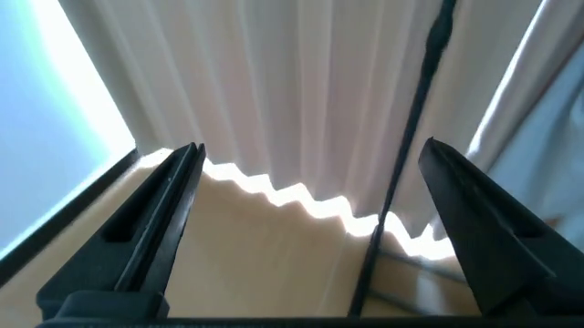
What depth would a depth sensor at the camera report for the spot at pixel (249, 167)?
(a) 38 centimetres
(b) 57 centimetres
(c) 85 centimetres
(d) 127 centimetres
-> (d)
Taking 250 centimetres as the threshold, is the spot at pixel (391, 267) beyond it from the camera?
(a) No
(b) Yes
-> (a)
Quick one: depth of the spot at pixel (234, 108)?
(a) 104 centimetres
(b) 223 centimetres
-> (a)
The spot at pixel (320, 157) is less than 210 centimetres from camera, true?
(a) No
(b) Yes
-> (b)
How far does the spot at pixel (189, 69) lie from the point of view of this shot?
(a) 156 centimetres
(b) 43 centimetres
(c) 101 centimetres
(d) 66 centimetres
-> (c)
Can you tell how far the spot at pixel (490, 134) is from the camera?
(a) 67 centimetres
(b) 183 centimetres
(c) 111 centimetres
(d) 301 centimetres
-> (a)
